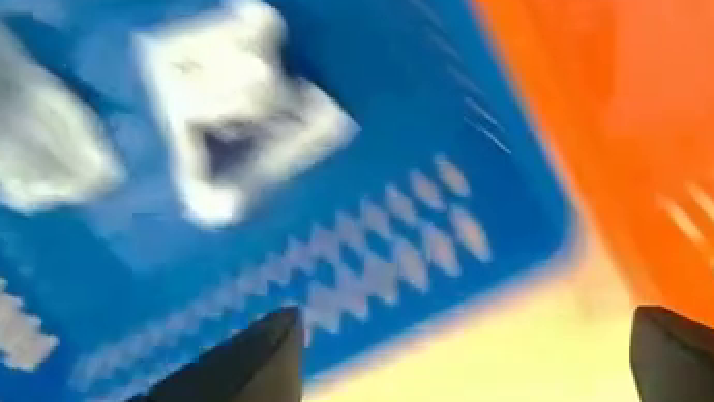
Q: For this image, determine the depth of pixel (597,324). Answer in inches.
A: I'd estimate 7 in.
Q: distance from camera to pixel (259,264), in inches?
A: Looks like 7 in.
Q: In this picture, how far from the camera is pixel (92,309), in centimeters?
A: Its depth is about 19 cm.
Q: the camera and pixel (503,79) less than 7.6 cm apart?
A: no
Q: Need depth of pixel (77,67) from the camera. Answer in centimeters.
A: Somewhere near 16 cm.
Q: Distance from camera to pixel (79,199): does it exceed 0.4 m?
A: no
